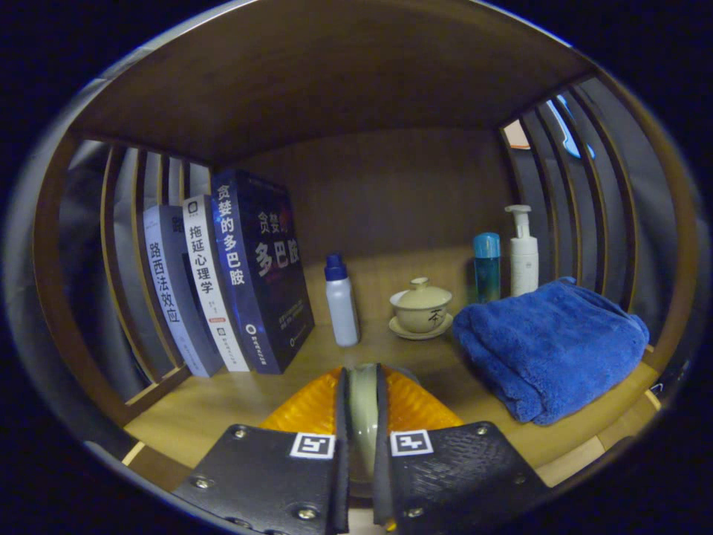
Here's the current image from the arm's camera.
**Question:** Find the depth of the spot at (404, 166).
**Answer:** The depth is 35.9 centimetres.

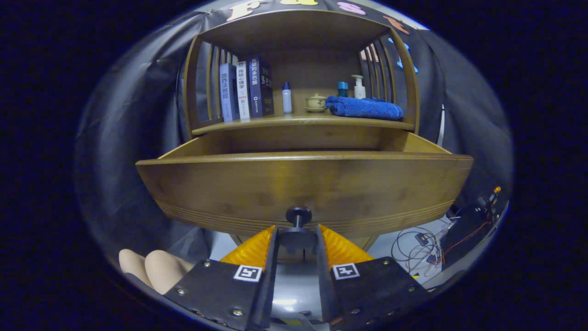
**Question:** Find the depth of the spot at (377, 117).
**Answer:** The depth is 29.8 centimetres.

